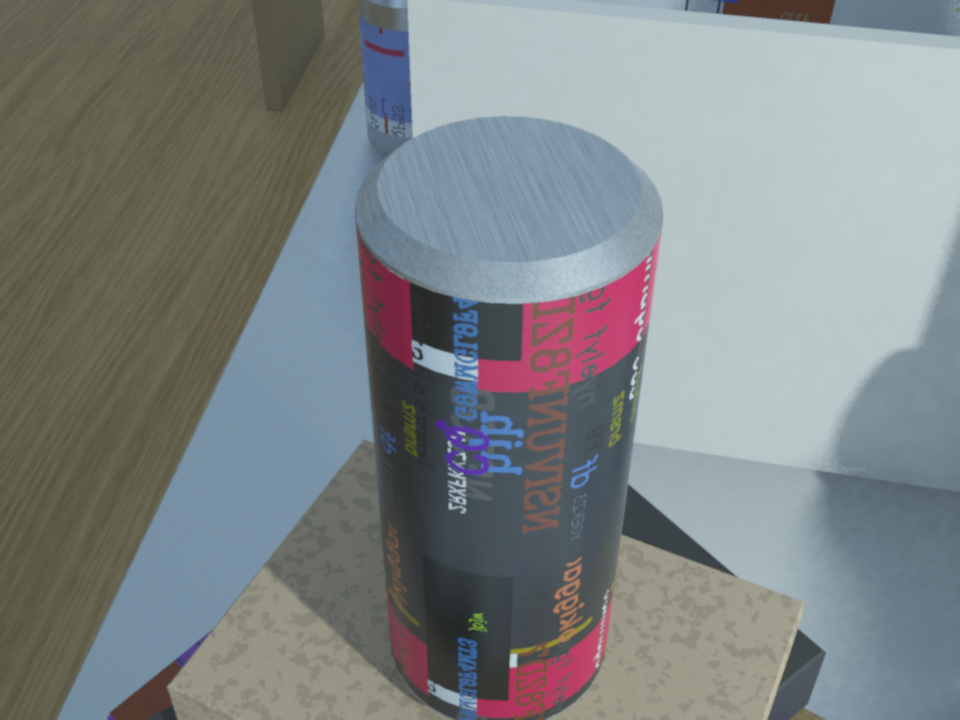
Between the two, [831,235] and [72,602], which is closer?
[831,235]

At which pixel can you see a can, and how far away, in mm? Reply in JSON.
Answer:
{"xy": [504, 402], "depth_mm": 192}

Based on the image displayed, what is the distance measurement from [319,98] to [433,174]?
240.1 cm

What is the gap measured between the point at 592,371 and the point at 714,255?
30.6 centimetres

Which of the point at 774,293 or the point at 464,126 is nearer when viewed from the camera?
the point at 464,126

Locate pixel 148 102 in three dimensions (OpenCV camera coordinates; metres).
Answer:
(-0.723, -0.561, 2.494)

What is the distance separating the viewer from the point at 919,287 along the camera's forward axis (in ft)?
1.554

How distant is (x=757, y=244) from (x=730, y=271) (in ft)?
0.059

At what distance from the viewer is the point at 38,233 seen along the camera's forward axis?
2.128 meters

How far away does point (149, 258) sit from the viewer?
207.2 centimetres

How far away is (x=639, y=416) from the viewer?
554 mm

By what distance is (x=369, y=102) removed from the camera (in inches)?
29.68

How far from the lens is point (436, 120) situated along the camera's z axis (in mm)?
469

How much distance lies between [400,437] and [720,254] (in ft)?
0.994

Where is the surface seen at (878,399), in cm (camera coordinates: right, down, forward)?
(18.0, 1.8, 51.7)

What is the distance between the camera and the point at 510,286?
0.178 m

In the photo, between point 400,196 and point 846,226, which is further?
point 846,226

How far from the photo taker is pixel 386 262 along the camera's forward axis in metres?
0.184
